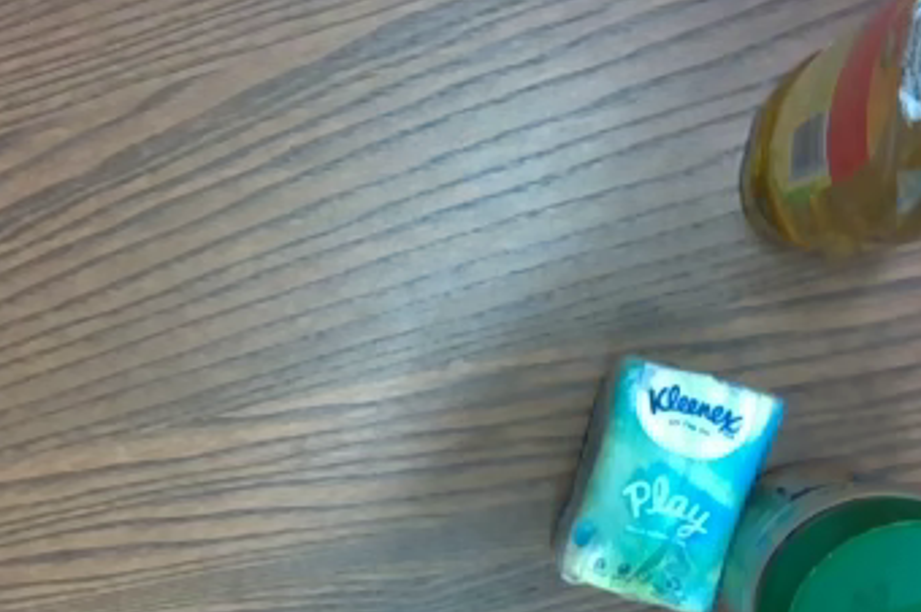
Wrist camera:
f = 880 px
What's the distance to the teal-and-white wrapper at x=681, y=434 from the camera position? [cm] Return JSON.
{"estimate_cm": 26.6}
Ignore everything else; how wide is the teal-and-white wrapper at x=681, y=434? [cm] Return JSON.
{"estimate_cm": 5.0}
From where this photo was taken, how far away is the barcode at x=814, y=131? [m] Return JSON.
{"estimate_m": 0.219}
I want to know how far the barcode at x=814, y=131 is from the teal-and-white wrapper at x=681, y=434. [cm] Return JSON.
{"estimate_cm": 9.1}
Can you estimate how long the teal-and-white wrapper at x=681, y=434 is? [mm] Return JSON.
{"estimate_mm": 73}
